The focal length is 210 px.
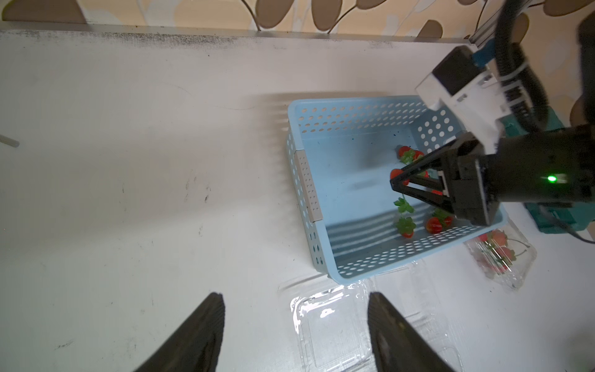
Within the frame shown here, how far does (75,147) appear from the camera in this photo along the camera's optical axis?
10.17 inches

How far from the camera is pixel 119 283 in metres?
0.228

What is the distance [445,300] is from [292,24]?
1.799 ft

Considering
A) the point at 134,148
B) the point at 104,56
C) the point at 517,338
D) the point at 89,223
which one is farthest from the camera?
the point at 517,338

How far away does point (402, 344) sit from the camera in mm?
65

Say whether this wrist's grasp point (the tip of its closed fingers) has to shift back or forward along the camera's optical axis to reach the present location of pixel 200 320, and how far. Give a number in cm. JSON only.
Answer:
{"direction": "back", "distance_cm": 2.0}

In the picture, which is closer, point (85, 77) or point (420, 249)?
point (420, 249)

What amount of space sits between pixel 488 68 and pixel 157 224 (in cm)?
38.4

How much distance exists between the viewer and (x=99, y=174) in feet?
0.838

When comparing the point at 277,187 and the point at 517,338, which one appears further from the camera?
the point at 517,338

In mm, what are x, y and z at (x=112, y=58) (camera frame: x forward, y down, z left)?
(307, -175, 272)

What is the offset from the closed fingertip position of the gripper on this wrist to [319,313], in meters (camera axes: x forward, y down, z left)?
(0.175, 0.107, -0.029)

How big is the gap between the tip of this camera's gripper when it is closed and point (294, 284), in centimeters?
19.3

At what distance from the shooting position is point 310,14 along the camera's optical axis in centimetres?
42.4

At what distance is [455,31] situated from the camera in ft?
1.929

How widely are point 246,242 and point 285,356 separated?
0.442 feet

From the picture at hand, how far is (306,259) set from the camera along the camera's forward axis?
0.288 meters

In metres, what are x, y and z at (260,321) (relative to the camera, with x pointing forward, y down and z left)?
(0.251, 0.155, 0.044)

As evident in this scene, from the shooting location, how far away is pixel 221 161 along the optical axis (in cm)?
30.0

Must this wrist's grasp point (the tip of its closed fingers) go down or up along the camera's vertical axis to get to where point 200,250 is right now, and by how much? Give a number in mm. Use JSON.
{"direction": "down", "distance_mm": 26}

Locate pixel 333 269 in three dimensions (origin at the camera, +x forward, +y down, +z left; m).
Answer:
(0.208, 0.079, -0.037)

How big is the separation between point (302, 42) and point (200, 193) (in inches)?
13.63

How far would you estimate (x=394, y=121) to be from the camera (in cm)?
38.7

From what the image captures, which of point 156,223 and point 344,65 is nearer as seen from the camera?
point 156,223

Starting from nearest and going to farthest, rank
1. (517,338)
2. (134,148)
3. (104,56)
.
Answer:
1. (134,148)
2. (104,56)
3. (517,338)

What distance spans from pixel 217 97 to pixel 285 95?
11.5 centimetres

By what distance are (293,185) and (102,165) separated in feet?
0.806
